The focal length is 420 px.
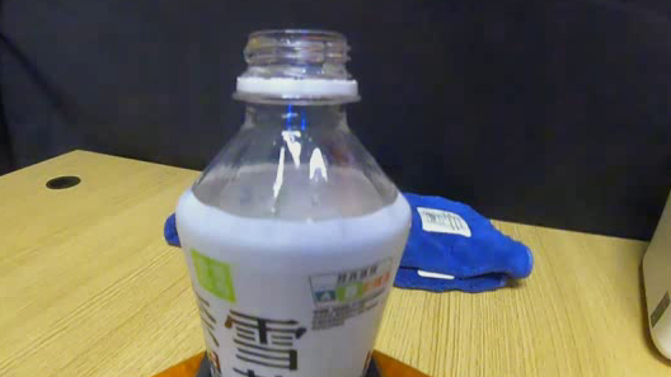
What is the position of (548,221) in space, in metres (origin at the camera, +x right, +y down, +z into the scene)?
(0.243, 0.042, 0.416)

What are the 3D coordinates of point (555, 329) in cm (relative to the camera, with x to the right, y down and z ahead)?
(18.1, 12.6, 27.4)

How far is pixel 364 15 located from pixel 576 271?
1.199ft

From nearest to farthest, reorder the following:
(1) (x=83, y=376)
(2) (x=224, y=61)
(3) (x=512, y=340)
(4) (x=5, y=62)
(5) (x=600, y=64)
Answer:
(1) (x=83, y=376) < (3) (x=512, y=340) < (5) (x=600, y=64) < (2) (x=224, y=61) < (4) (x=5, y=62)

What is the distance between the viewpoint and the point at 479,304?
0.312 m

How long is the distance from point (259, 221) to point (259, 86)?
0.032 m

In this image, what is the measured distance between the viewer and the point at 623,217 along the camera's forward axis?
37.7 cm

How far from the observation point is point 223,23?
450mm

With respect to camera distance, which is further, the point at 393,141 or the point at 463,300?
the point at 393,141

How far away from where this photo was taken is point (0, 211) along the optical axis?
0.407m

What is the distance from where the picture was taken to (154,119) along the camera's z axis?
0.559 meters

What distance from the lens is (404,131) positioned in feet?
1.404

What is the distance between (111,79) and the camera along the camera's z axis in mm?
562

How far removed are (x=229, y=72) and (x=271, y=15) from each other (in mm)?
101

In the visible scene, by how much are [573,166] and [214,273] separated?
404 mm

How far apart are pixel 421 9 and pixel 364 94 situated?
0.122 metres

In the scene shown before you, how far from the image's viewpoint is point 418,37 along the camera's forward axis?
14.81 inches

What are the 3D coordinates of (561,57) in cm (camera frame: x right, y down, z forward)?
(21.9, -13.8, 32.6)

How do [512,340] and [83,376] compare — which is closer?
[83,376]

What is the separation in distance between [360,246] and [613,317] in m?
0.335

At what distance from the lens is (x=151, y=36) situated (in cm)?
49.9

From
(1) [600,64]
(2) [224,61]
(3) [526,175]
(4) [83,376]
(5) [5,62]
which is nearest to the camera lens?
(4) [83,376]

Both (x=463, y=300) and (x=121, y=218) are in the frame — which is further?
(x=121, y=218)
